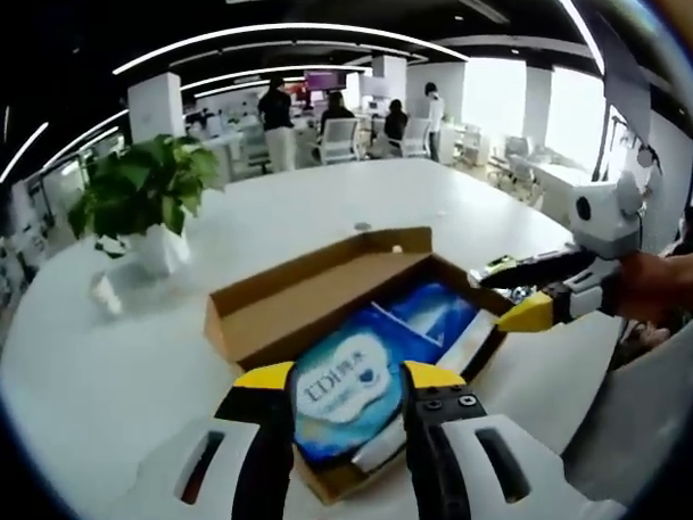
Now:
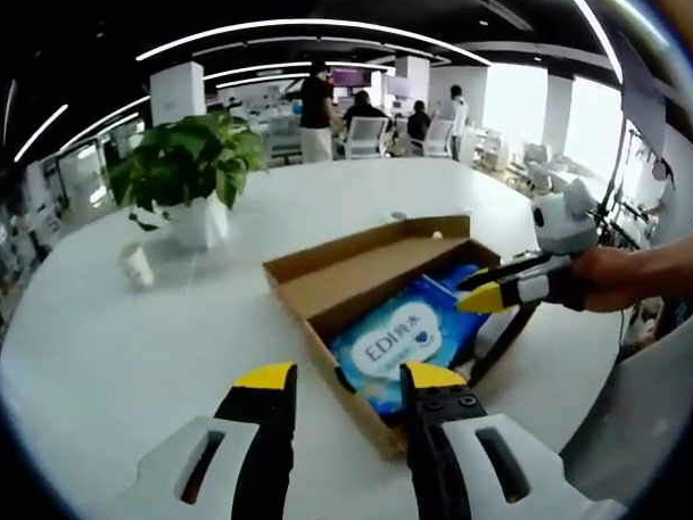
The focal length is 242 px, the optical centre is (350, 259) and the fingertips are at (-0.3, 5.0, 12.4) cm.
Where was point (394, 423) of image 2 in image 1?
[334, 466]
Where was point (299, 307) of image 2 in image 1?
[232, 348]
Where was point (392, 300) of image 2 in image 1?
[335, 334]
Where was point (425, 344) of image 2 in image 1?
[371, 383]
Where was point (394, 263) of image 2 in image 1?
[348, 285]
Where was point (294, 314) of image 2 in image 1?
[226, 356]
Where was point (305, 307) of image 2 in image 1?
[241, 346]
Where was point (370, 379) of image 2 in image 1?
[310, 420]
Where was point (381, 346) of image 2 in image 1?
[323, 386]
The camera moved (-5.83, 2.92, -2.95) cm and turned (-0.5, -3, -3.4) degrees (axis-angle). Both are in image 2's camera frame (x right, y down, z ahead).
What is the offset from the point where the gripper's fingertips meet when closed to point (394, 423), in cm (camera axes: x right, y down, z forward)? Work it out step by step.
Same point in image 1: (334, 466)
Lens distortion: too large to triangulate
Depth by eye: about 20.7 cm
Right of the camera: about 4.5 cm
Down from the camera: about 17.1 cm
Offset = (right, down, depth) - fingertips = (4.5, 17.1, 20.7) - (-0.3, 5.0, 12.4) = (4.8, 12.1, 8.3) cm
If I closed now, would that point be between the fingertips? no
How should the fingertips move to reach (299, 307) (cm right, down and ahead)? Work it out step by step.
Same point in image 1: (232, 348)
Lens distortion: too large to triangulate
Depth by eye: about 25.9 cm
Right of the camera: about -5.6 cm
Down from the camera: about 5.3 cm
Offset = (right, down, depth) - fingertips = (-5.6, 5.3, 25.9) - (-0.3, 5.0, 12.4) = (-5.3, 0.3, 13.5) cm
If I closed now, would that point be between the fingertips? no
